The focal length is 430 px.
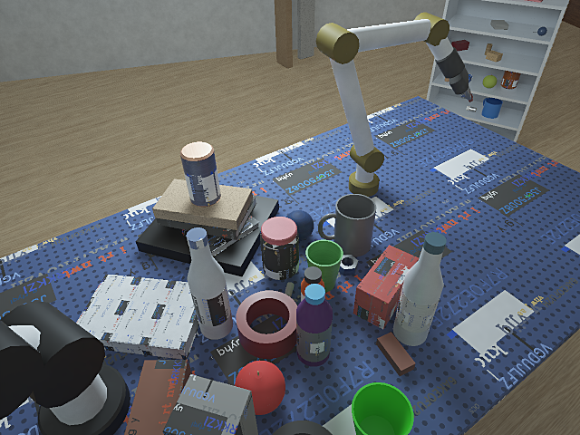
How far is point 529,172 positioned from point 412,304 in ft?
2.203

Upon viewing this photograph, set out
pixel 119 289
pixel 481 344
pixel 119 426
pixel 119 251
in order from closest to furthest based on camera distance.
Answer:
1. pixel 119 426
2. pixel 481 344
3. pixel 119 289
4. pixel 119 251

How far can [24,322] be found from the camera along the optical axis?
1.808 feet

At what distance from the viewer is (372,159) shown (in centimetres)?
100.4

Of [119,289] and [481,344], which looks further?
[119,289]

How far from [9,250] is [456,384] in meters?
1.931

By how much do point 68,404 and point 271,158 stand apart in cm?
78.9

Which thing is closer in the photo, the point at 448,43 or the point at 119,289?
the point at 119,289

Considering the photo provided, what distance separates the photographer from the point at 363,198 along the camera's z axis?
35.81 inches

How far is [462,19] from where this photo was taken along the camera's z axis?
2.252m

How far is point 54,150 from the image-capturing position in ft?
8.269

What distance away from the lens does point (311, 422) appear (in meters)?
0.639

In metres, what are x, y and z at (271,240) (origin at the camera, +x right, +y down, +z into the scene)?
(-0.035, 0.043, 0.806)

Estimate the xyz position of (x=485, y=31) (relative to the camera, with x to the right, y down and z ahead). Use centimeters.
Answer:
(95.1, -90.7, 211.2)

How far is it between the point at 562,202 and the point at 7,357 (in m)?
1.133

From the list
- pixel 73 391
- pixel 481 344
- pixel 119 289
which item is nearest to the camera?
pixel 73 391

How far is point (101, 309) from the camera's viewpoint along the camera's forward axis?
79.1 centimetres

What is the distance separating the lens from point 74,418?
621 mm

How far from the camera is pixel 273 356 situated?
2.434ft

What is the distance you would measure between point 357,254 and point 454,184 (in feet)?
1.219

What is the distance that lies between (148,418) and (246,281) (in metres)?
0.333

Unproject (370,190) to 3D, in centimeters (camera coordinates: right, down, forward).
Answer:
(19.5, -6.5, 105.7)
